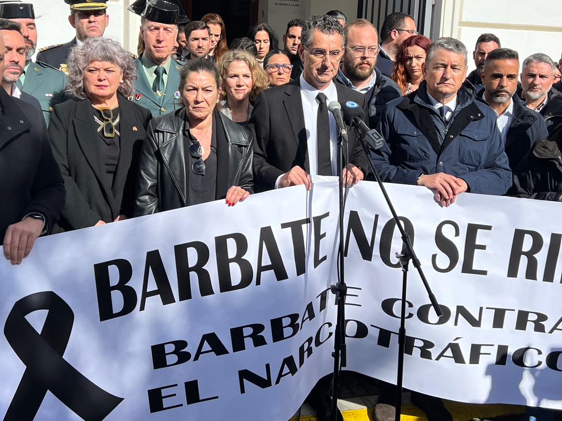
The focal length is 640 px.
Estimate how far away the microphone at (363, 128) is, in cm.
277.1
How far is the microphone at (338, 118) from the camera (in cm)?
273.0
